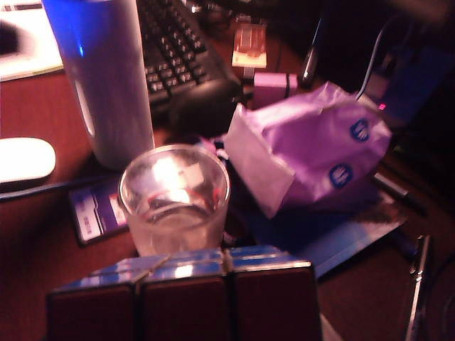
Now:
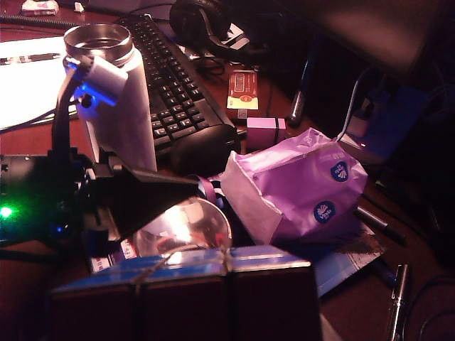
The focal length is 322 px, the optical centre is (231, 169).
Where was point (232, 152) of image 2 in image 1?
[238, 106]
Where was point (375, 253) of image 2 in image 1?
[394, 223]
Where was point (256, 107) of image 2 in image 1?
[264, 64]
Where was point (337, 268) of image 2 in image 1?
[351, 239]
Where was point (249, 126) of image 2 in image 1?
[256, 84]
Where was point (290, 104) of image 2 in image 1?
[301, 63]
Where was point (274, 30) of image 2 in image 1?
out of view
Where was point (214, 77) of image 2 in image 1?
[218, 33]
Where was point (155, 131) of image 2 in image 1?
[151, 86]
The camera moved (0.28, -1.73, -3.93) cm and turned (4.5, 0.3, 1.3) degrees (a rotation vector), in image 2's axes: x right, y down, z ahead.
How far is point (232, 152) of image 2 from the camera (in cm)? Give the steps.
In image 1: (238, 106)
Lens distortion: small
Without the rotation = (238, 106) rotated by (-4.5, -0.3, -1.3) degrees = (235, 132)
Disparity in y = 132 - 152 = -20 px
Pixels from centre = 132 - 169 = -37 px
Depth = (focal length · move down - pixels from centre · move ahead) / disparity = (322 · (-1.73) - (-37) · (-3.93)) / (-20) = (-557.06 - 145.41) / (-20) = -702.47 / (-20) = 35.1 cm
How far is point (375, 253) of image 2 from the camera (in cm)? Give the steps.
In image 1: (394, 223)
Lens distortion: small
Without the rotation = (394, 223) rotated by (-4.5, -0.3, -1.3) degrees = (396, 245)
Disparity in x = 396 - 375 = 21 px
Pixels from centre = 396 - 231 = 165 px
Depth = (focal length · move right - pixels from centre · move ahead) / disparity = (322 · 0.28 - 165 · (-3.93)) / 21 = (90.16 - (-648.45)) / 21 = 738.61 / 21 = 35.2 cm
